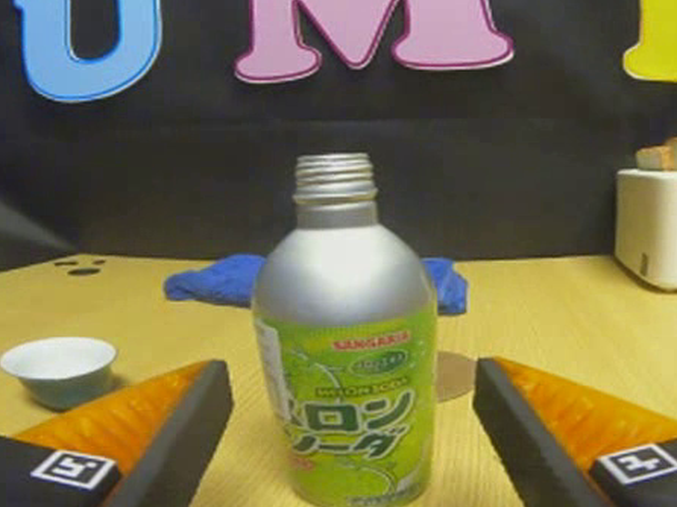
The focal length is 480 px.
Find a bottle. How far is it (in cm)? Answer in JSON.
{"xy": [342, 295], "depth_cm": 14.4}
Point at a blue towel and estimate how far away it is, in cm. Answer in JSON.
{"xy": [220, 283], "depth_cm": 55.0}
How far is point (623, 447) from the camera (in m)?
0.080
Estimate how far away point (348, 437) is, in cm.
15.3
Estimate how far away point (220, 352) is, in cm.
38.5
